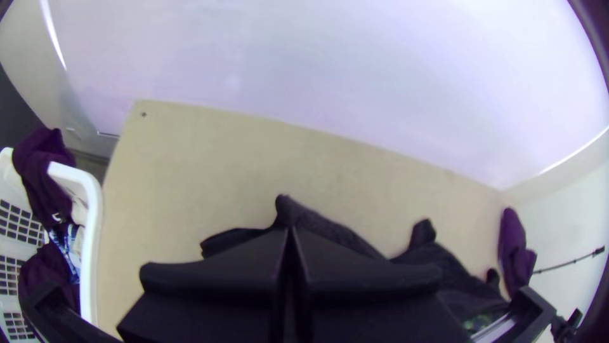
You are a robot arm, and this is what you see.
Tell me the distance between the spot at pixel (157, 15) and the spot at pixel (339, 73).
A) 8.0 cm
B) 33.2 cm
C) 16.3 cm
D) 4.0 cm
B) 33.2 cm
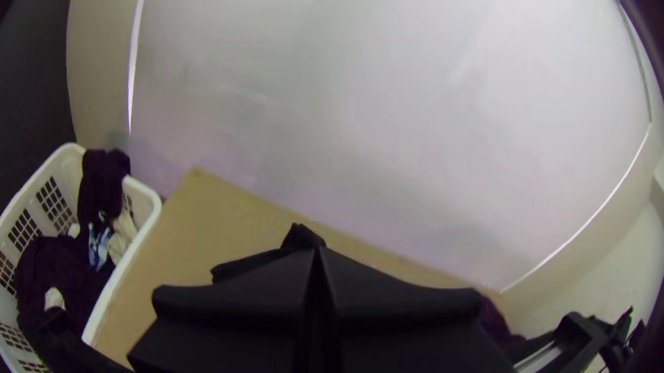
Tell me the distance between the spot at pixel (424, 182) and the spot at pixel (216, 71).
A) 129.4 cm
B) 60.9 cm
B) 60.9 cm
